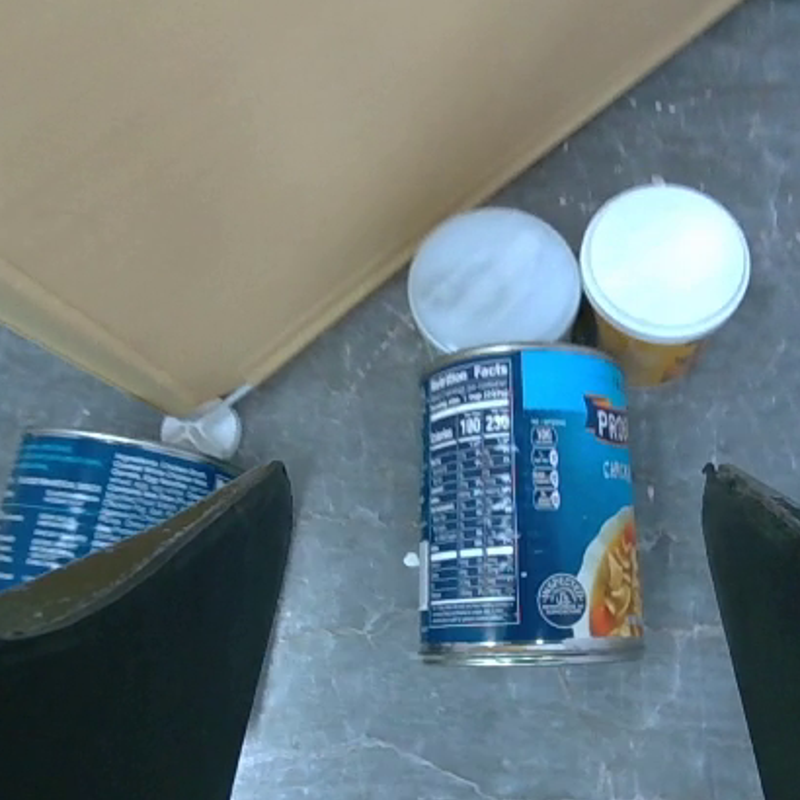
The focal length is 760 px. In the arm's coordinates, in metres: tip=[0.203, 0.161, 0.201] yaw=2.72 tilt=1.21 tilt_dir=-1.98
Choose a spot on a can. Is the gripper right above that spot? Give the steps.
Can: at (531, 576)
Where the gripper would land: (510, 560)
Offset right in the picture ~ 0.007 m
Offset up in the picture ~ -0.005 m
Picture right, in the arm's axes = (cos(yaw), sin(yaw)) = (cos(2.72), sin(2.72)) = (-0.912, 0.409)
Picture up, in the arm's axes = (-sin(yaw), cos(yaw)) = (-0.409, -0.912)
Move = offset right * picture right + offset up * picture up = 0.007 * (-0.912, 0.409) + (-0.005) * (-0.409, -0.912) = (-0.004, 0.007) m
New position = tip + move = (0.203, 0.161) + (-0.004, 0.007) = (0.199, 0.168) m
Length of the move = sqrt((-0.004)**2 + 0.007**2) = 0.008 m
Lined up (within 0.02 m)? 0.008 < 0.02, so yes
